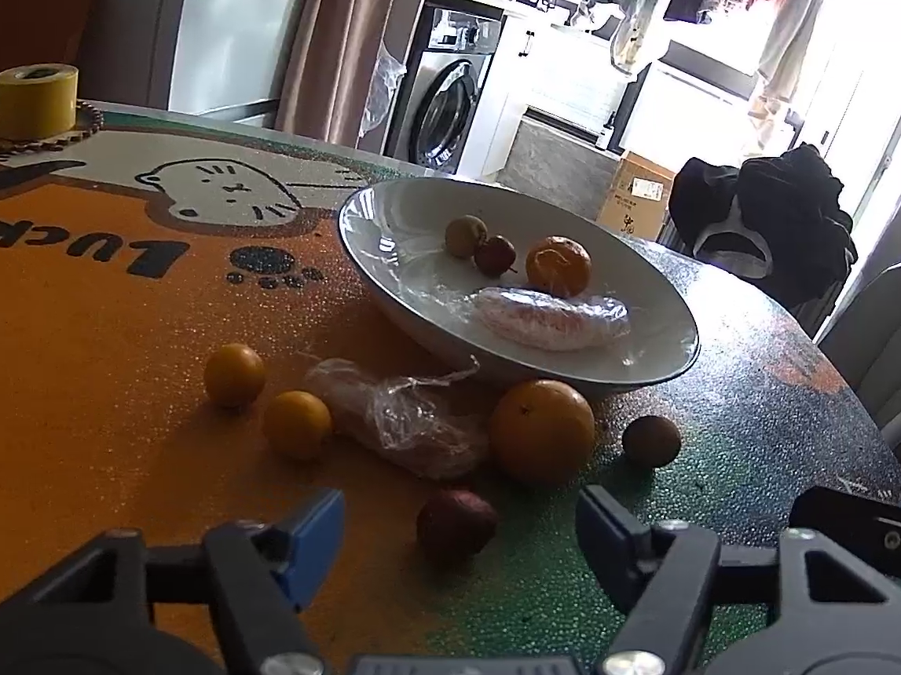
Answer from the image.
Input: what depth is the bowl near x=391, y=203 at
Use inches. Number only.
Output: 13.2
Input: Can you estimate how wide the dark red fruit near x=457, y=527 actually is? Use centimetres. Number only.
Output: 2.4
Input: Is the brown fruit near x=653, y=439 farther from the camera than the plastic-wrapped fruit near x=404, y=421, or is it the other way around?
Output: brown fruit
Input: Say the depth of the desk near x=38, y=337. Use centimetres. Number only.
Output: 20.5
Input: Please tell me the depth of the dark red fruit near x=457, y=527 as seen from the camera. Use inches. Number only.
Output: 7.1
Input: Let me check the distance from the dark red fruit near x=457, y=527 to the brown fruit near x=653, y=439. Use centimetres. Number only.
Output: 11.2
